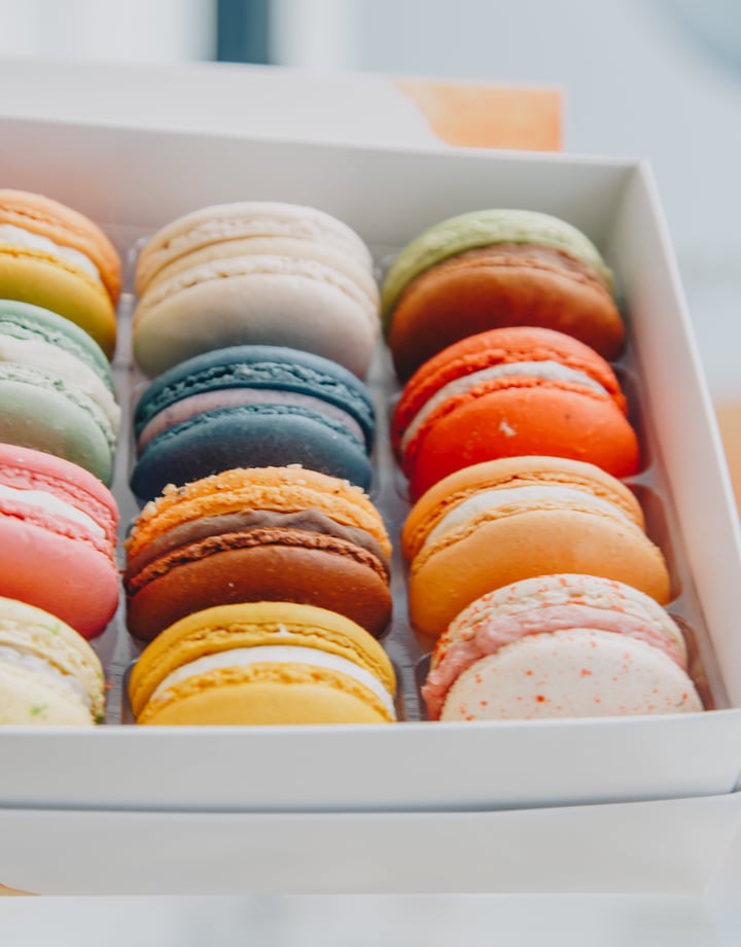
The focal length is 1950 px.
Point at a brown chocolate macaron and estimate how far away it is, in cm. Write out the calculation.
Location: (257, 549)
Edges: (128, 555), (389, 542)
Size in the image = √((389 − 128)² + (555 − 542)²) = 261 px
Actual size ≈ 4.6 cm
Distance = focal length × actual size ÷ size in the image = 1950 × 4.6 ÷ 261 = 34.4 cm
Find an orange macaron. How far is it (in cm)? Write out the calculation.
Location: (523, 535)
Edges: (401, 548), (644, 521)
Size in the image = √((644 − 401)² + (548 − 521)²) = 244 px
Actual size ≈ 4.4 cm
Distance = focal length × actual size ÷ size in the image = 1950 × 4.4 ÷ 244 = 35.2 cm
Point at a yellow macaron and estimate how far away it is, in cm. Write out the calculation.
Location: (262, 670)
Edges: (131, 674), (392, 668)
Size in the image = √((392 − 131)² + (674 − 668)²) = 261 px
Actual size ≈ 4.3 cm
Distance = focal length × actual size ÷ size in the image = 1950 × 4.3 ÷ 261 = 32.1 cm
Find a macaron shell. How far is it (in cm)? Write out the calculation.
Location: (262, 580)
Edges: (129, 594), (384, 575)
Size in the image = √((384 − 129)² + (594 − 575)²) = 256 px
Actual size ≈ 4.5 cm
Distance = focal length × actual size ÷ size in the image = 1950 × 4.5 ÷ 256 = 34.3 cm
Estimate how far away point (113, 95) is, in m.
0.444
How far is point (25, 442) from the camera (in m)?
0.352
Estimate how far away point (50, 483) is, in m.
0.343
